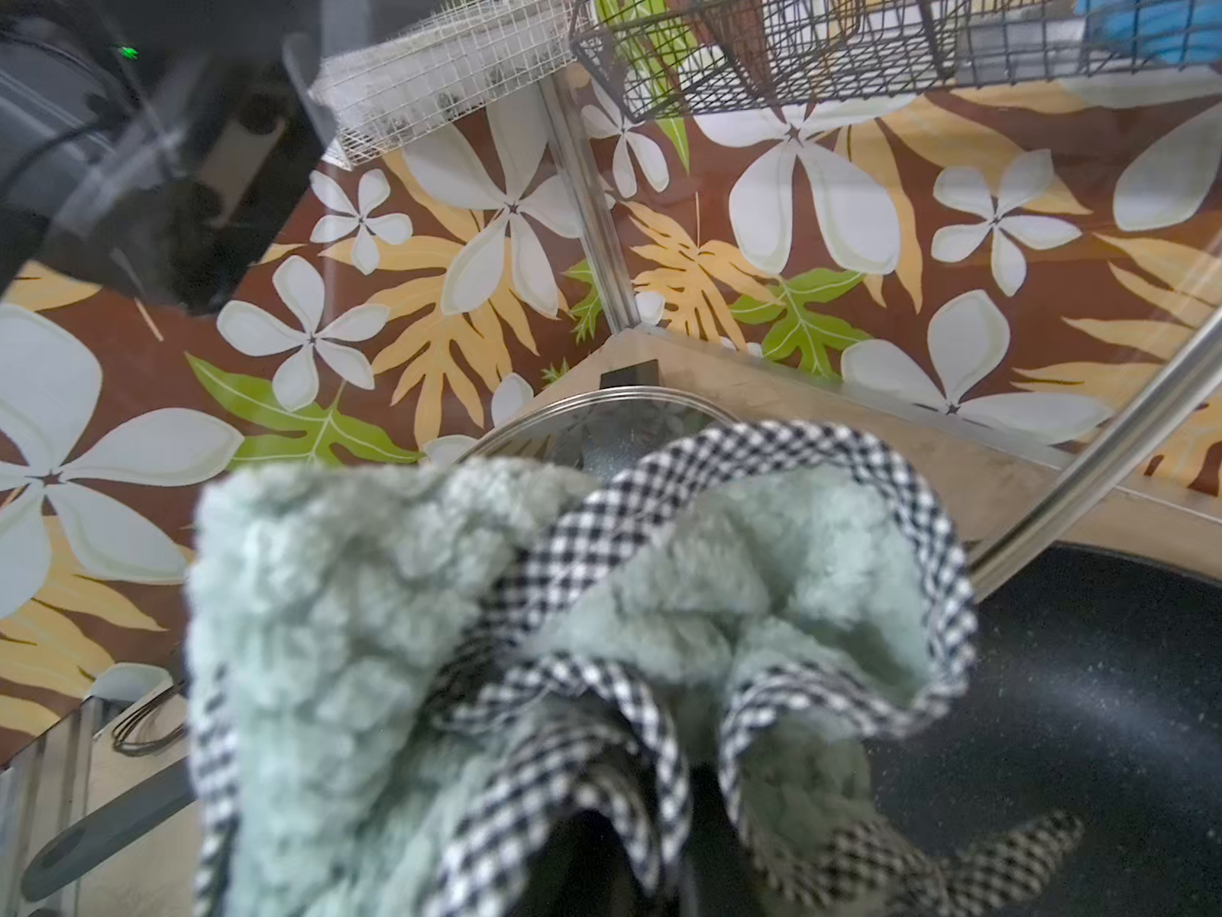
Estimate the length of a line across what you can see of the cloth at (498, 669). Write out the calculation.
True size: about 9.3 cm
Edge pixels: (191, 671), (968, 668)
Size in the image = sqrt((968 - 191)^2 + (671 - 668)^2) = 777 px
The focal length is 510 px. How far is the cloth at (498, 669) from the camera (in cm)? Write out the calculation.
Depth = focal length * true size / size in the image = 510 * 9.3 / 777 = 6.1 cm
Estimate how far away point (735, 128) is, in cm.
48.8
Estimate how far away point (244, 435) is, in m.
0.53
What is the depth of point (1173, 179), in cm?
29.8
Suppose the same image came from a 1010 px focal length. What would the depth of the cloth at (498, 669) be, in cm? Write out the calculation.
Depth = focal length * true size / size in the image = 1010 * 9.3 / 777 = 12.1 cm
